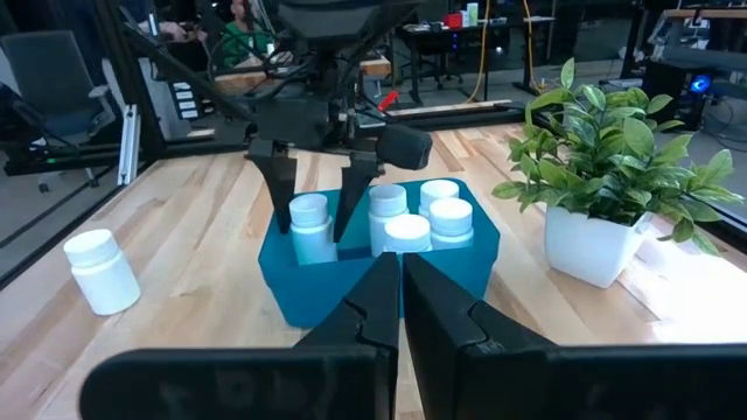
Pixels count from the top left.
In image coordinates where y increases downward, which object has the smaller y value: the bottle seen at (315, 245) or the potted plant?
A) the bottle B) the potted plant
Answer:
B)
Which border of the frame, left or right, lies nearest the potted plant?
A) right B) left
Answer:
A)
A crop window starts centred on the image; to move it farther from the potted plant, should it slide right or left?
A) right B) left
Answer:
B)
